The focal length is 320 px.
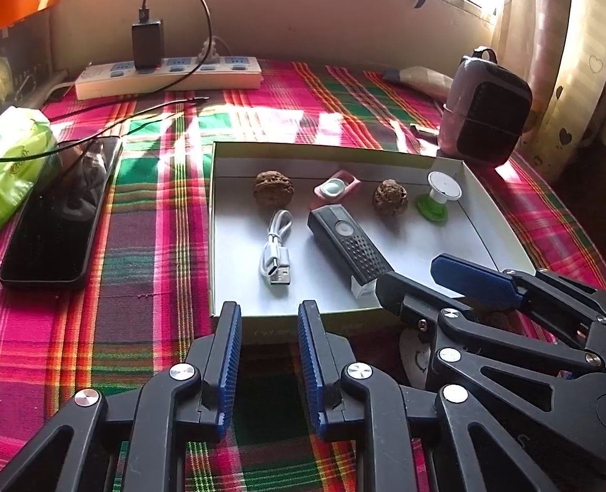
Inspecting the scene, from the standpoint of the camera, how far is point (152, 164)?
9.62 inches

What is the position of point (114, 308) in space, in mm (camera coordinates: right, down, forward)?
(-110, 39, 161)

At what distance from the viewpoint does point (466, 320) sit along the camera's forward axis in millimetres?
104

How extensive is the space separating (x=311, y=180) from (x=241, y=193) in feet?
0.21

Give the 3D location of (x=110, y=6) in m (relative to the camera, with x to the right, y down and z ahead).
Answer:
(-0.305, -0.395, 0.335)

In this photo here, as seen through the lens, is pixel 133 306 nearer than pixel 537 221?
Yes

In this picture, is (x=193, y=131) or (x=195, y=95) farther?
(x=195, y=95)

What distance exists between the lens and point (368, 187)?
0.897ft

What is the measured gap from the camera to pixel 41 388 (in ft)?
0.38

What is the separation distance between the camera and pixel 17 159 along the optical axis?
169 mm

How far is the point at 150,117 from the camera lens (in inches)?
11.70

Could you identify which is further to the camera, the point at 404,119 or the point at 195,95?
the point at 404,119

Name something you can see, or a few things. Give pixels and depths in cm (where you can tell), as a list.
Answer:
- white box tray (218, 241)
- black phone (58, 215): 18.1 cm
- white USB cable (277, 253)
- black bike light (348, 243): 19.7 cm

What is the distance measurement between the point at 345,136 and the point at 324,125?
0.092 ft

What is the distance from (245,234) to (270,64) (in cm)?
37.8

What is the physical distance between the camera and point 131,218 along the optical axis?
0.674ft

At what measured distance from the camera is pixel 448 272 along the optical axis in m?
0.17

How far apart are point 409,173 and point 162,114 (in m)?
0.27
